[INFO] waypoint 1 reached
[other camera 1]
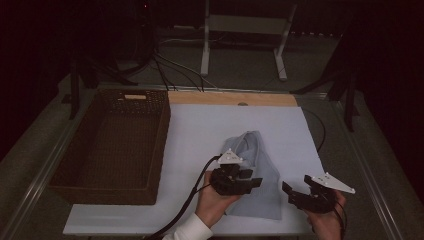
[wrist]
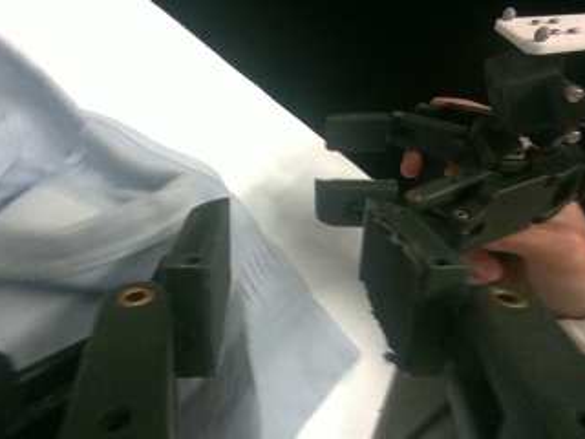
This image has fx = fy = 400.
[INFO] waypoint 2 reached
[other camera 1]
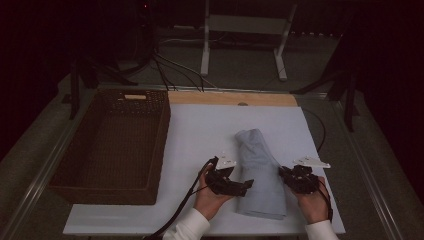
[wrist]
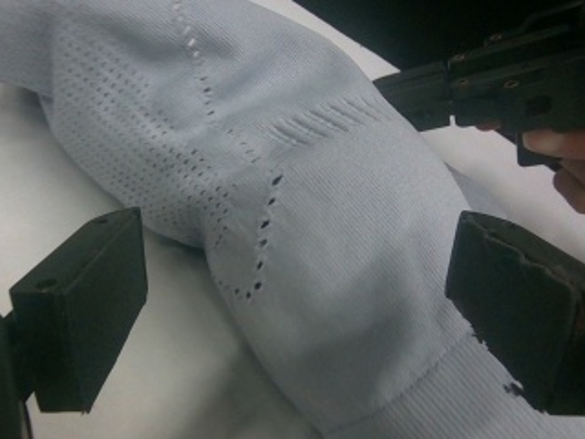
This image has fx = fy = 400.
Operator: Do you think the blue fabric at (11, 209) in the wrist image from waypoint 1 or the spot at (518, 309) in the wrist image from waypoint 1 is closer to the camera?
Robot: the spot at (518, 309) in the wrist image from waypoint 1
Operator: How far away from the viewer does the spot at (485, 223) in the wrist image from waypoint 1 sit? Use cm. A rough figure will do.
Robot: 19 cm
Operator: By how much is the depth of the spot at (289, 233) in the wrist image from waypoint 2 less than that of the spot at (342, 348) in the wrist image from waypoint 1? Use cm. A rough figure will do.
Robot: 12 cm
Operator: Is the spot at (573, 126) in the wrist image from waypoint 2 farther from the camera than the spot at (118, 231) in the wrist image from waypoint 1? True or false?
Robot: false
